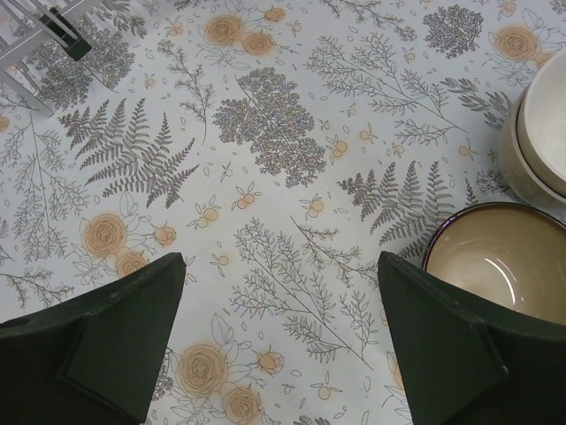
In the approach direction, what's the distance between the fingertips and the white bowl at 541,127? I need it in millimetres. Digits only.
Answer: 137
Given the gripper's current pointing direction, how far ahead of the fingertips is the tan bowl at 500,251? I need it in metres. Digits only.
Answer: 0.066
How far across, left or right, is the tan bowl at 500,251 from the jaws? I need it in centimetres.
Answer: right: 16.4
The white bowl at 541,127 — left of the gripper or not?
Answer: no
